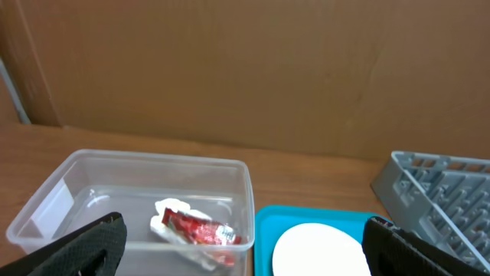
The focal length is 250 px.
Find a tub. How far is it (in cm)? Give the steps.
Location: (46, 207)
Edges: (24, 206), (254, 222)
Apparent size = √((254 - 24)² + (222 - 206)²) = 231 px
Real size ≈ 31.6 cm
Distance = focal length × real size / apparent size = 250 × 31.6 / 231 = 34.2 cm
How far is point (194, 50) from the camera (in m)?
0.57
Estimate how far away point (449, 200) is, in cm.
59.3
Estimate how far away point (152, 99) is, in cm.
64.0
